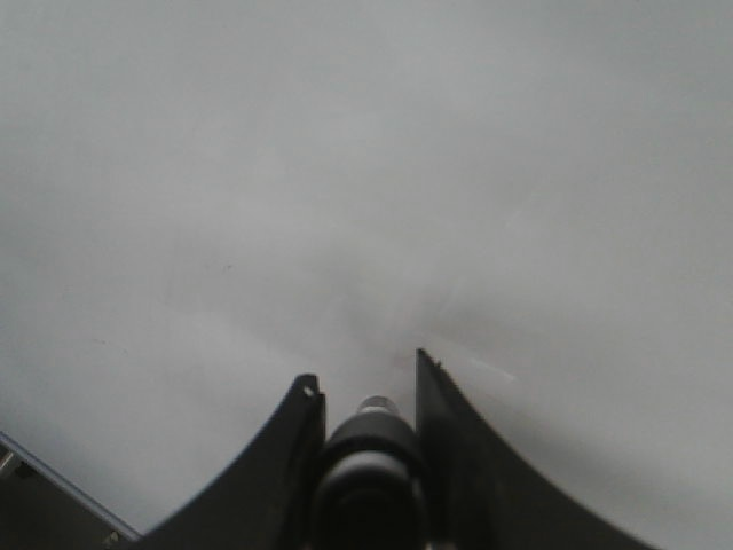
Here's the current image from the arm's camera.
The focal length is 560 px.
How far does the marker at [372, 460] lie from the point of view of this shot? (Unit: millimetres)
Its depth is about 83 mm.
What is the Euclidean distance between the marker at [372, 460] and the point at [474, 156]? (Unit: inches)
Approximately 5.7 in.
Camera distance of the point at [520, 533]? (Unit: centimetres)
6.2 cm or so.
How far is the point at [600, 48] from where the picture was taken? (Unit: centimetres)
I'd say 18.4 cm.
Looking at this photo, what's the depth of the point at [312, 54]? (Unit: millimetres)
It's roughly 220 mm from the lens.
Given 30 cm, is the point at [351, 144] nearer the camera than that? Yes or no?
Yes
